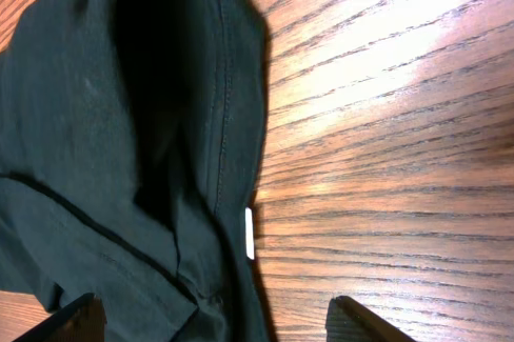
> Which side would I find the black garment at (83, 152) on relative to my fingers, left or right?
left
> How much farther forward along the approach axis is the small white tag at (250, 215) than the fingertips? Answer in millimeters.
74mm
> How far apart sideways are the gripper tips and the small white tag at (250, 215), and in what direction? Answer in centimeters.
1.7cm to the right
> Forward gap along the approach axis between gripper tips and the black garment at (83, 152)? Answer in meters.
0.083m
